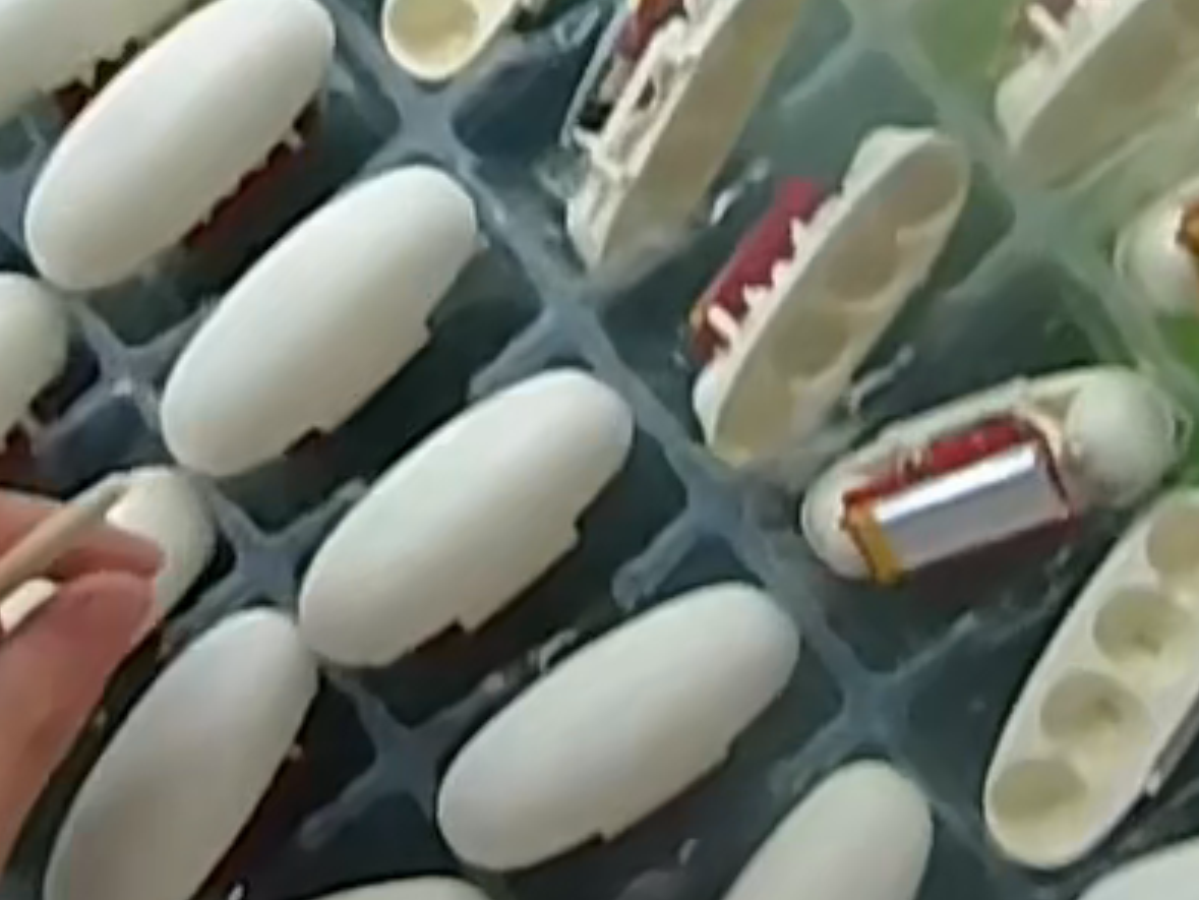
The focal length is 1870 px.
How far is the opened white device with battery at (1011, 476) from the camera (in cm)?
31.2
